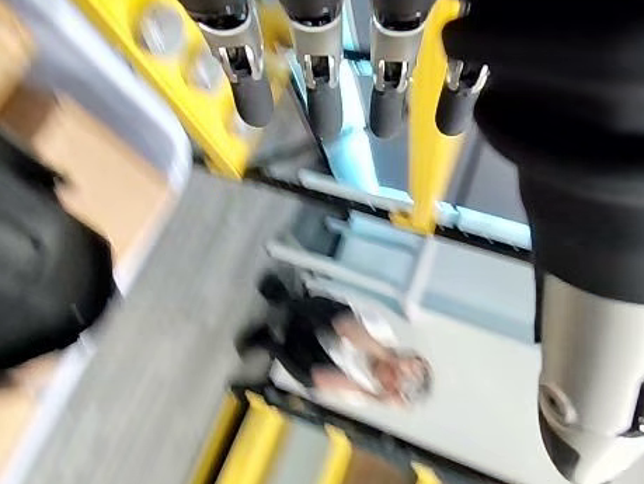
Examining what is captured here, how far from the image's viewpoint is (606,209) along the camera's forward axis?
0.066 meters

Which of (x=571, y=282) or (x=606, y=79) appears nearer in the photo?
(x=606, y=79)

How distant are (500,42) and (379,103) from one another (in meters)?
0.110

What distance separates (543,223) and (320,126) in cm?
12.3

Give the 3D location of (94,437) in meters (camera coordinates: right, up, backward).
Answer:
(-0.534, -0.465, -1.109)

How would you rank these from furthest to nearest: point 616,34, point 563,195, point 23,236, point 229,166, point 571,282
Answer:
1. point 229,166
2. point 23,236
3. point 571,282
4. point 563,195
5. point 616,34

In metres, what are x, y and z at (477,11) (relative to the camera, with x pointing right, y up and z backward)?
(0.024, 0.035, -0.061)

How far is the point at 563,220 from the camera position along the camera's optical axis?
75mm

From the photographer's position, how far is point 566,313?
0.103 metres

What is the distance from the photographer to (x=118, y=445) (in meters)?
1.203

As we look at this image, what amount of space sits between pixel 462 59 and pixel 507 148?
0.058 feet

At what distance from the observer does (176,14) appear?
625 millimetres

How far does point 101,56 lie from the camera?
0.258 m

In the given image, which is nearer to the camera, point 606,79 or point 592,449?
point 606,79

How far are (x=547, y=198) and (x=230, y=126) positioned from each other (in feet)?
2.720

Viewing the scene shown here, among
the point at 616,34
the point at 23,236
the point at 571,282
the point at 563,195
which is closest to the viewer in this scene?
the point at 616,34

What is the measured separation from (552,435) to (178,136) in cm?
31.1

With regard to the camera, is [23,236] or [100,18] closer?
[23,236]

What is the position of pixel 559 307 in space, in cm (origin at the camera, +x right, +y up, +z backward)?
(6.2, -1.7, -10.4)

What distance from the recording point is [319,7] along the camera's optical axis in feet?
0.366

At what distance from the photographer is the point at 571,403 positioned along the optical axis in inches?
4.63

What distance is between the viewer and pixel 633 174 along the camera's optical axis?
5.9 cm

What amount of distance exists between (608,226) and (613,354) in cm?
5.1
